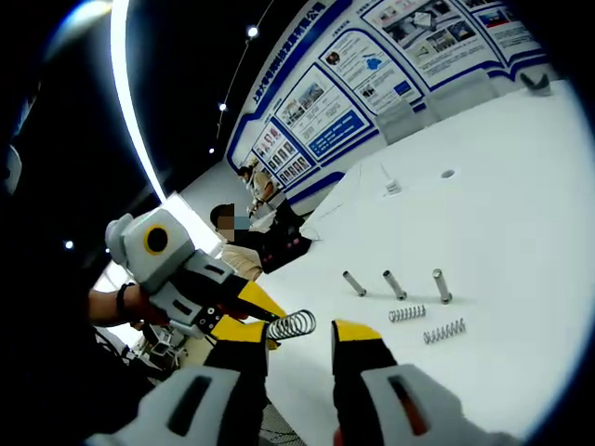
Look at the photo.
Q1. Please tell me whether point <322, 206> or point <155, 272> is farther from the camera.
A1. point <322, 206>

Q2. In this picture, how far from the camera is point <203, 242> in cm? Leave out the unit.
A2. 406.6

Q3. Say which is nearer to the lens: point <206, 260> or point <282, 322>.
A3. point <282, 322>

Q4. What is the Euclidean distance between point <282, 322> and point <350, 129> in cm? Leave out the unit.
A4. 252.4

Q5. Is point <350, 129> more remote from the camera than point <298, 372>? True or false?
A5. true

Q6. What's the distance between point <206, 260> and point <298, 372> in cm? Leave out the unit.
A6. 23.6

